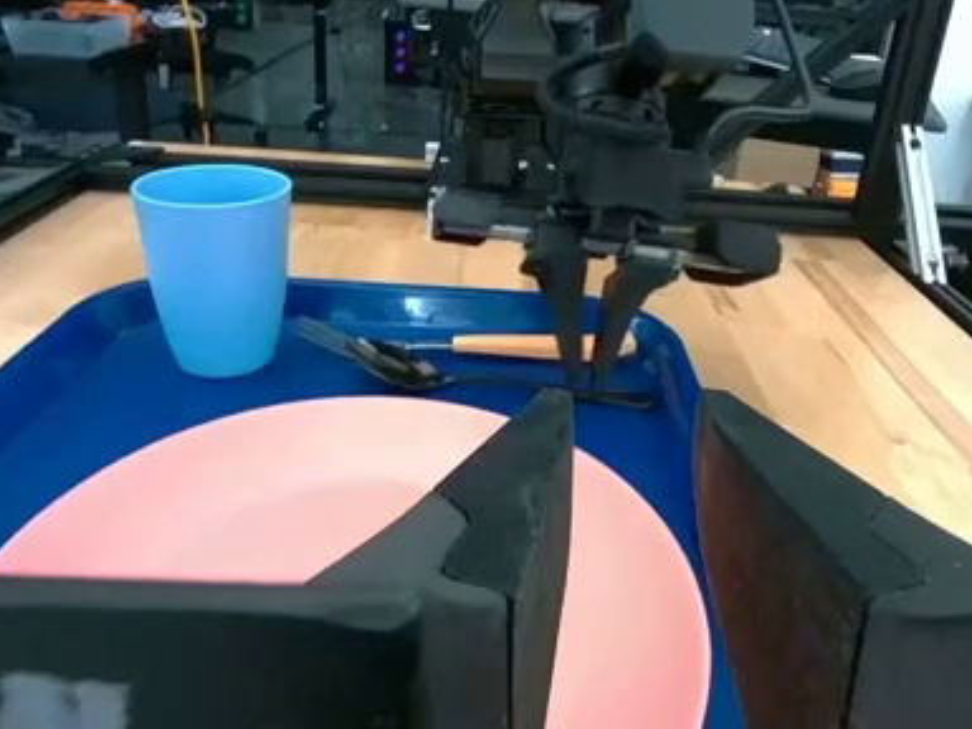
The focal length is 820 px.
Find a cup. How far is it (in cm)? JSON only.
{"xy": [211, 208], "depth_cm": 40.9}
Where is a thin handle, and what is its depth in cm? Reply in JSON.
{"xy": [482, 345], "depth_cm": 50.1}
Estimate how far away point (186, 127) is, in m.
2.469
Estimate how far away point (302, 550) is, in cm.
32.9
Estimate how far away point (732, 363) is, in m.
0.526
